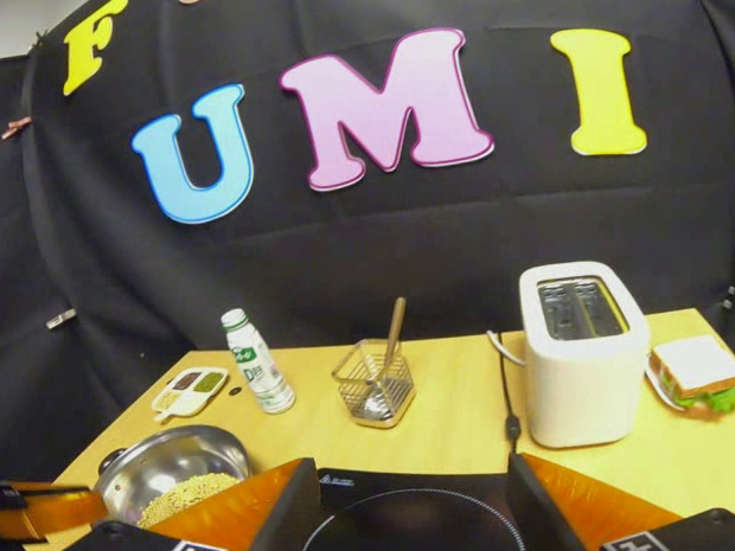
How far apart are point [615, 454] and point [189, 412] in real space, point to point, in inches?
The distance is about 28.1 inches.
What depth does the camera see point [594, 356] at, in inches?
Point [594, 356] sits about 11.9 inches away.
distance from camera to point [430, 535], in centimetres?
The depth is 26.5 centimetres.
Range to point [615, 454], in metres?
Close to 0.320 metres.
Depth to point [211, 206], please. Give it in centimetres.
The depth is 84.3 centimetres.
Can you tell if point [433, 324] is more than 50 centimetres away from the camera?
Yes.
